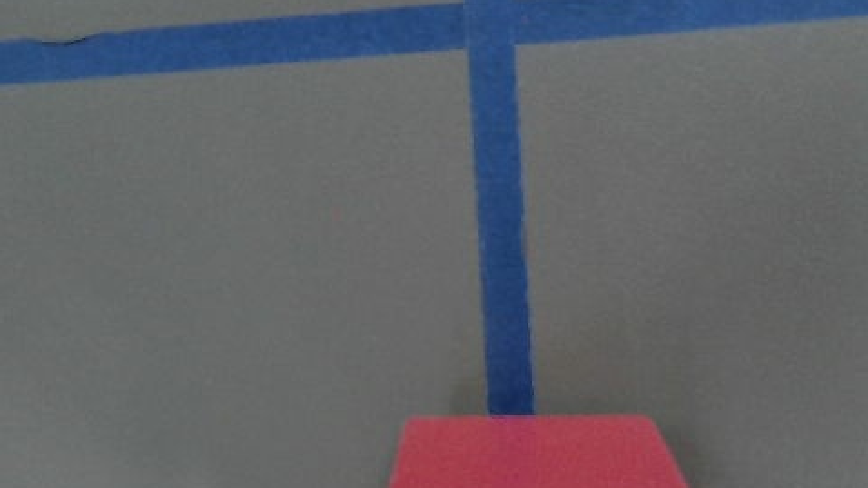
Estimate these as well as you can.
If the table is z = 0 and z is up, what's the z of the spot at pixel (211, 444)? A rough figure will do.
0.00 m.

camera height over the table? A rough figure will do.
0.18 m.

